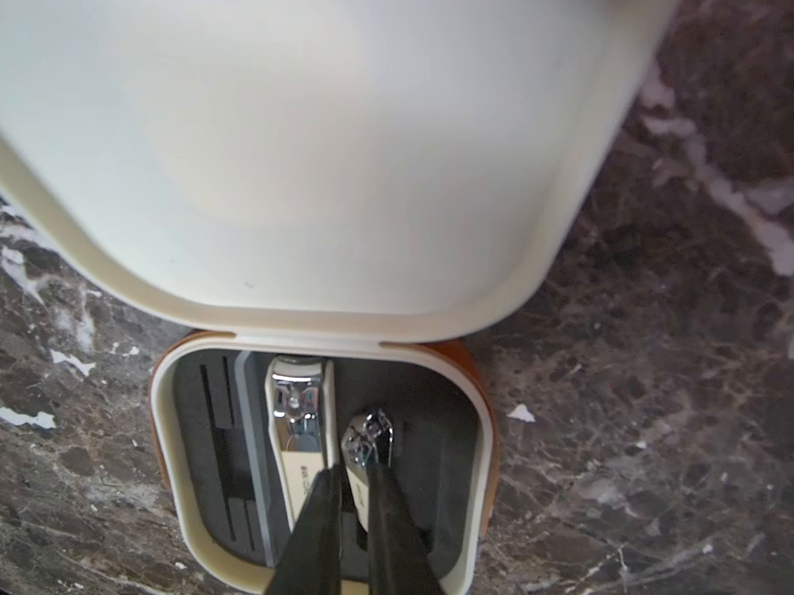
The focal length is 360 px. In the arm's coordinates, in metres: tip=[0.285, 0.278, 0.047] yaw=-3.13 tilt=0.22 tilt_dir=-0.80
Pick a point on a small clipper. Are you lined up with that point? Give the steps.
Small clipper: pixel (298, 379)
Where the gripper would land: (360, 438)
Error right in the picture ≈ -0.018 m
Error up in the picture ≈ 0.020 m
Picture right, in the arm's axes = (cos(yaw), sin(yaw)) = (cos(-3.13), sin(-3.13)) = (-1.000, -0.012)
Picture up, in the arm's axes = (-sin(yaw), cos(yaw)) = (0.012, -1.000)
Move = error right · picture right + error up · picture up = -0.018 · (-1.000, -0.012) + 0.020 · (0.012, -1.000) = (0.018, -0.020) m
New position = tip + move = (0.285, 0.278) + (0.018, -0.020) = (0.303, 0.258) m
Length of the move = √(0.018² + (-0.020)²) = 0.027 m
Lined up (within 0.02 m)? 0.027 ≥ 0.02, so no
